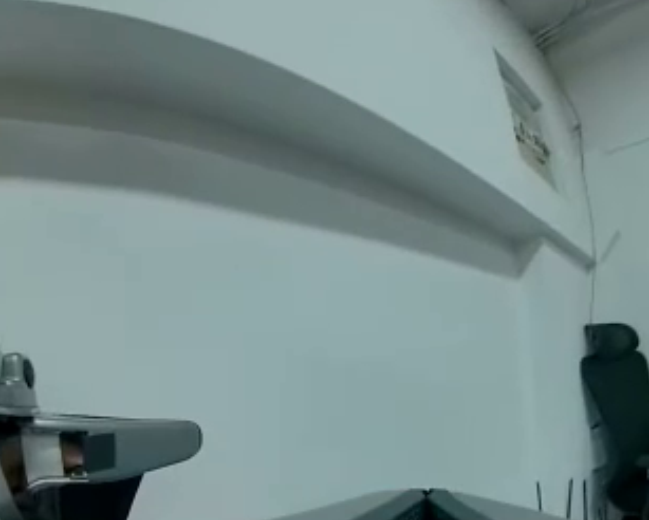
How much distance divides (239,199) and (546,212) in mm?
934

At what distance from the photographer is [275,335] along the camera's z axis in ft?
1.704

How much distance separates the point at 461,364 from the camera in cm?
71.4

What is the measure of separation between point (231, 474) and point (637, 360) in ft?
5.316

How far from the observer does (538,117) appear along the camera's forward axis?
1275mm

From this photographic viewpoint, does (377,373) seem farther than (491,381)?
No

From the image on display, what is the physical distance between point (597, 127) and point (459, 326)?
1.627 metres

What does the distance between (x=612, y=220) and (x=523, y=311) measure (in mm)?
907

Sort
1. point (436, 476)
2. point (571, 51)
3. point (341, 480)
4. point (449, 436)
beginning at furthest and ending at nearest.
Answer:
1. point (571, 51)
2. point (449, 436)
3. point (436, 476)
4. point (341, 480)

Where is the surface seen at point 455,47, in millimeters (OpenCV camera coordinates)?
(331, -646, 836)

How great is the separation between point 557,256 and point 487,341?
534 mm

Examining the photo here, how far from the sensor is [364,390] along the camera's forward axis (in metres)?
0.561

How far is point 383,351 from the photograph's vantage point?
61.1 centimetres

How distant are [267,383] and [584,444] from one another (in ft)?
4.042

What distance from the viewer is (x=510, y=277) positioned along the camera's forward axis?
963mm

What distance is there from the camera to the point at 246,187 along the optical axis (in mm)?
574

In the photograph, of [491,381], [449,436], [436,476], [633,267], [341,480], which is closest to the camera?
[341,480]

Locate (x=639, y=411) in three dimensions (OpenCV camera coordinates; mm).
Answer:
(1266, 580, 768)

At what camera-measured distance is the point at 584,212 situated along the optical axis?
4.071 ft

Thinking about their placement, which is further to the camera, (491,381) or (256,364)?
(491,381)

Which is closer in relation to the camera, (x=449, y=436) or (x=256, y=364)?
(x=256, y=364)

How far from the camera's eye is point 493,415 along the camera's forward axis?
0.723m

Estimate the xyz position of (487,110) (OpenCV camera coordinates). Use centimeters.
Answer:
(43.3, -45.4, 82.6)
